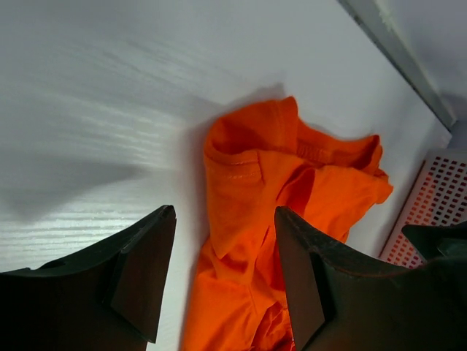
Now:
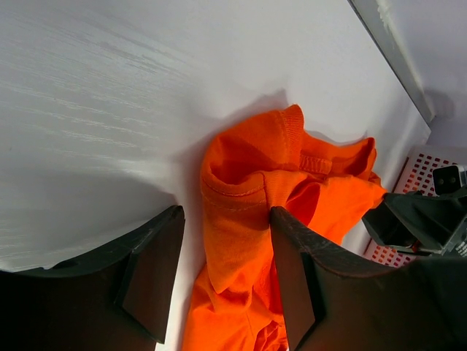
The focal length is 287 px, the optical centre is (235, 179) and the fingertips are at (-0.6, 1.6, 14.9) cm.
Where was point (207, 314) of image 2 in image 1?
[211, 281]
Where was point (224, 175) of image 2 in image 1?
[223, 151]
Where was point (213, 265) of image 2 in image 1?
[214, 230]
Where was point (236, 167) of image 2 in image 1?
[235, 146]
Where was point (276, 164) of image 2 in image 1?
[272, 145]
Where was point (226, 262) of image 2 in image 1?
[225, 226]
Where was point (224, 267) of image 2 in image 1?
[223, 231]
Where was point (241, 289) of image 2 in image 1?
[240, 258]
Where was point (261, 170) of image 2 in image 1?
[257, 149]
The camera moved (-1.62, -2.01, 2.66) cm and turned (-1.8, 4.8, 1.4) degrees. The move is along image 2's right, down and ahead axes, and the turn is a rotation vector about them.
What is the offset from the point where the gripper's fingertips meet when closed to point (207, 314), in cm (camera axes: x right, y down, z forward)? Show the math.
In image 1: (211, 281)
Lens distortion: small
Without the rotation = (211, 281) rotated by (1.8, -4.8, -1.4) degrees = (189, 273)
Parallax in y = 273 - 314 = -41 px
Pixels from centre = 273 - 179 = 94 px
Depth = (focal length * move down - pixels from centre * move ahead) / parallax = (287 * (-2.01) - 94 * 2.66) / (-41) = (-576.87 - 250.04) / (-41) = -826.91 / (-41) = 20.2 cm
Right of the camera = (x - centre x) * depth / focal length = (207 - 235) * 20.2 / 287 = -2.0 cm
Down from the camera = (y - centre y) * depth / focal length = (314 - 179) * 20.2 / 287 = 9.5 cm
From the fingertips = (right, down, depth) - fingertips = (-2.0, 9.5, 20.2) - (-0.6, 1.6, 14.9) = (-1.4, 7.9, 5.3) cm
Is that point where the fingertips would close? no
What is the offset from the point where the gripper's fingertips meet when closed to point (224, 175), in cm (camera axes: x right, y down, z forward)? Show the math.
In image 1: (223, 151)
Lens distortion: small
Without the rotation = (223, 151) rotated by (1.8, -4.8, -1.4) degrees = (198, 142)
Parallax in y = 142 - 175 = -33 px
Pixels from centre = 142 - 179 = -37 px
Depth = (focal length * move down - pixels from centre * move ahead) / parallax = (287 * (-2.01) - (-37) * 2.66) / (-33) = (-576.87 - (-98.42)) / (-33) = -478.45 / (-33) = 14.5 cm
Right of the camera = (x - centre x) * depth / focal length = (224 - 235) * 14.5 / 287 = -0.6 cm
Down from the camera = (y - centre y) * depth / focal length = (175 - 179) * 14.5 / 287 = -0.2 cm
From the fingertips = (right, down, depth) - fingertips = (-0.6, -0.2, 14.5) - (-0.6, 1.6, 14.9) = (0.0, -1.8, -0.4) cm
Is that point where the fingertips would close? maybe
